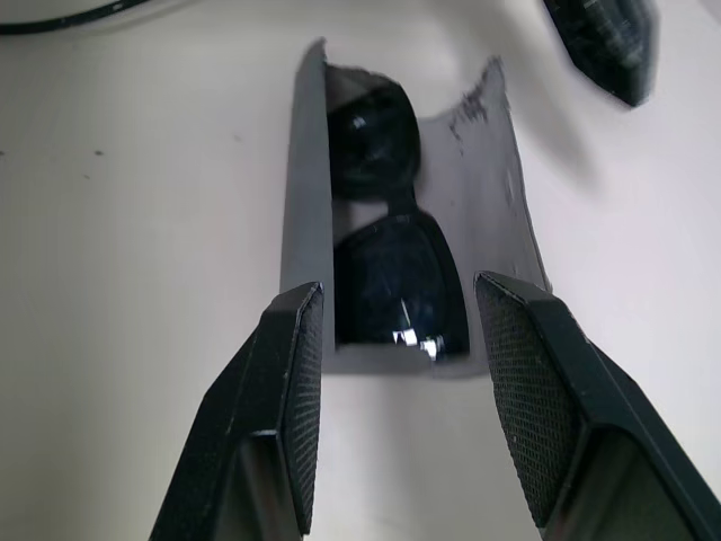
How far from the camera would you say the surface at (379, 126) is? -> ~20.5 cm
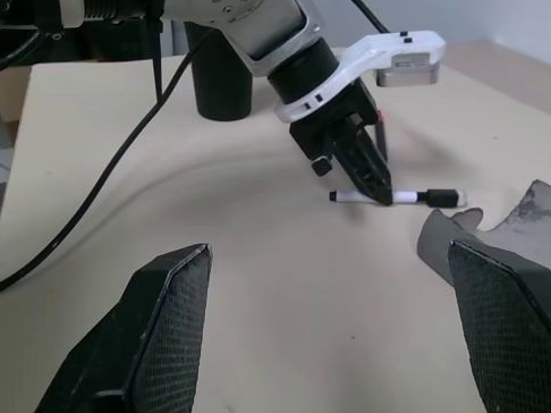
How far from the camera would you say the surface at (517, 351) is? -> ~6.9 cm
